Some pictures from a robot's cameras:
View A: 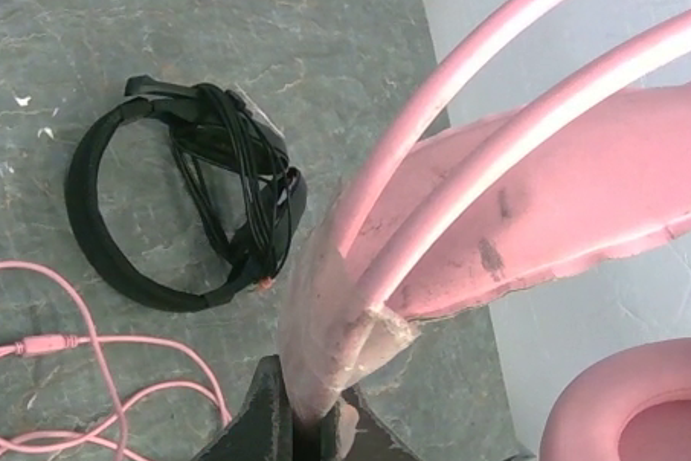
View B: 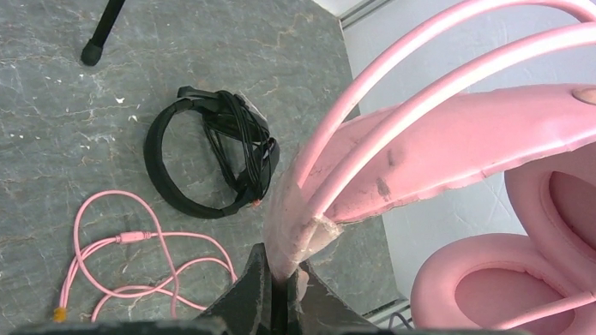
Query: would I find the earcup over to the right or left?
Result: Right.
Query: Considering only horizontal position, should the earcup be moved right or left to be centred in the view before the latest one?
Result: Left.
